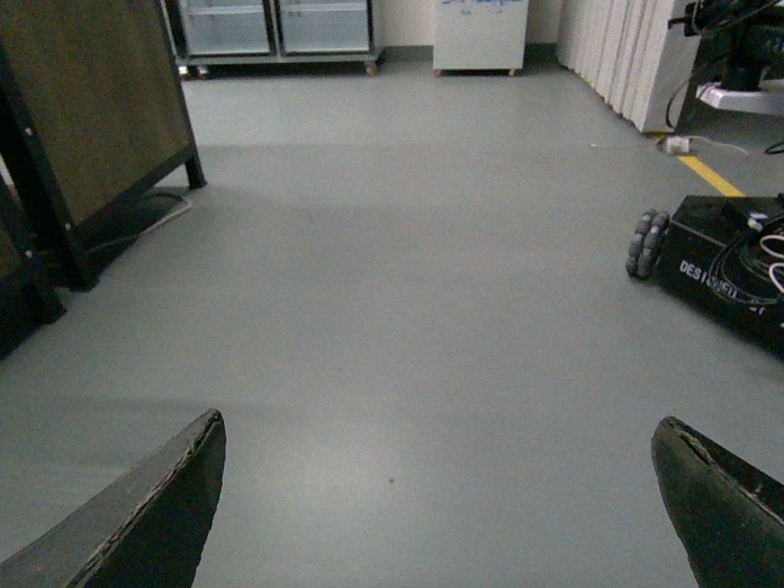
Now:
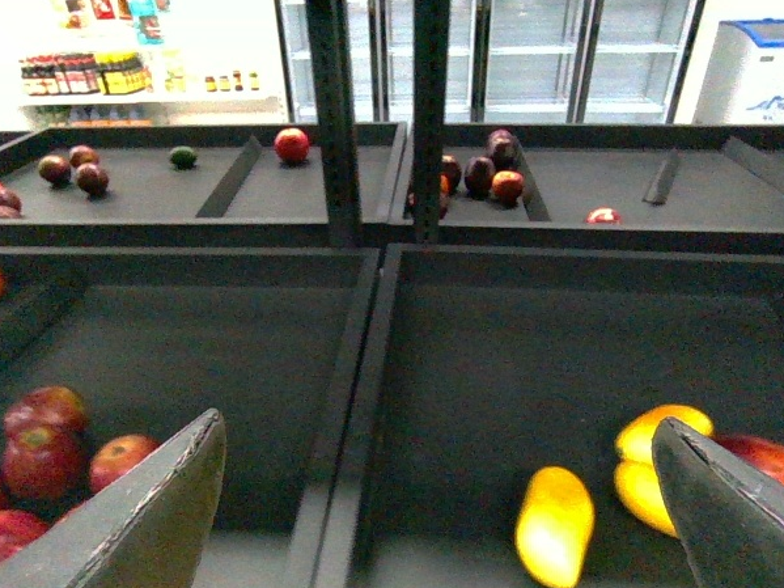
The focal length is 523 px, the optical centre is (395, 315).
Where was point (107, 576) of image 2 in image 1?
on the gripper
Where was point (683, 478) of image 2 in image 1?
on the gripper
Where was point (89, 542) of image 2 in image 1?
on the gripper
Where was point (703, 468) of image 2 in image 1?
on the gripper
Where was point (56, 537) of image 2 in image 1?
on the gripper
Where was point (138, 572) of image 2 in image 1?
on the gripper
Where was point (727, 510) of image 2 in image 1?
on the gripper
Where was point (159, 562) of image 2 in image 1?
on the gripper
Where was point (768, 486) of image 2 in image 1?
on the gripper
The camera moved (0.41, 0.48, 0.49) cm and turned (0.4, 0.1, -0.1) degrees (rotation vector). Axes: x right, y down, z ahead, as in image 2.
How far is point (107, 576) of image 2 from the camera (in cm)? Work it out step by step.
Same point in image 1: it moves with the camera, so can't triangulate
Estimated depth: about 6.5 cm
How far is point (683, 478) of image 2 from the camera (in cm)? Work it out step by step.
Same point in image 1: it moves with the camera, so can't triangulate
Estimated depth: about 9.0 cm
